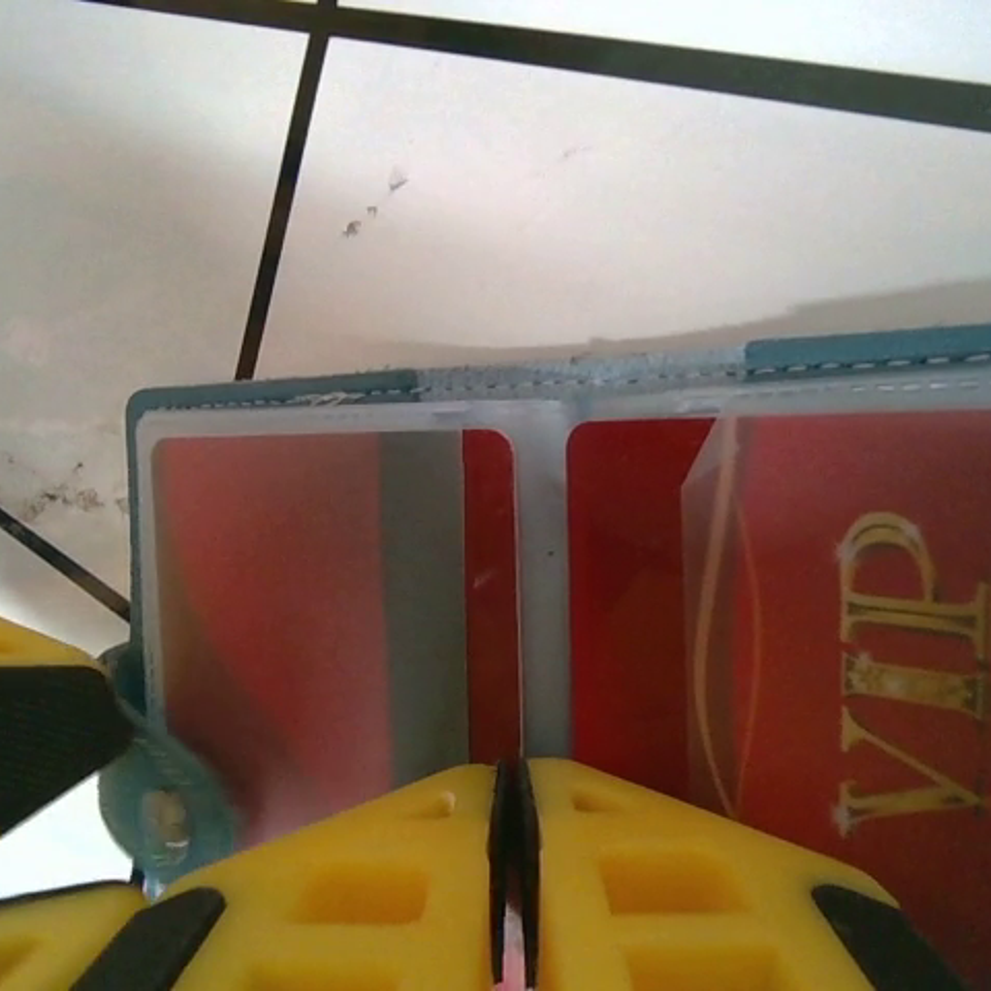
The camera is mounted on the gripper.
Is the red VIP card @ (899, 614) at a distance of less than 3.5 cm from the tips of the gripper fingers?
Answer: No.
